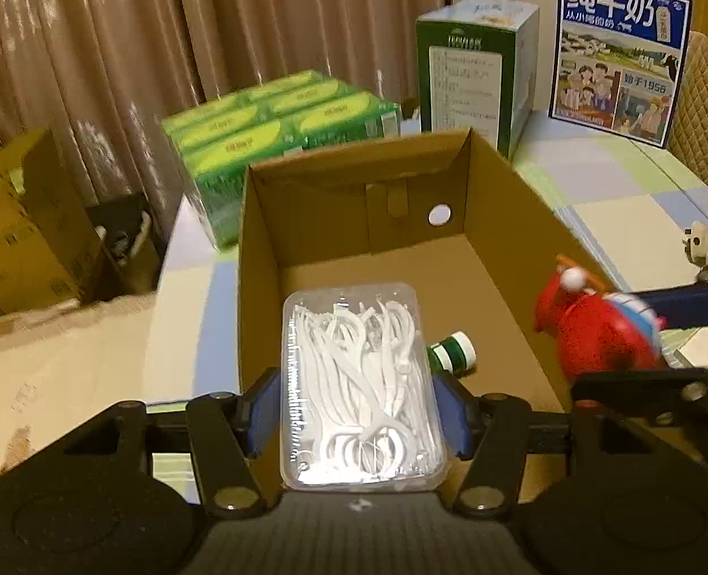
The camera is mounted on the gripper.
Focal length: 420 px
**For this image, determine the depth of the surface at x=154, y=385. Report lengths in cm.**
35.3cm

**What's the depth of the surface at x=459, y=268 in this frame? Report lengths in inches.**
16.4in

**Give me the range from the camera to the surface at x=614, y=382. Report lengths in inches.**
4.7in

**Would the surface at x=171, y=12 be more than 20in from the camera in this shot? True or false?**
True

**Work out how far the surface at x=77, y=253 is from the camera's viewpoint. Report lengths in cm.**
94.9cm

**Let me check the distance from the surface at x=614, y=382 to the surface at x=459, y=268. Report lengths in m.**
0.302m

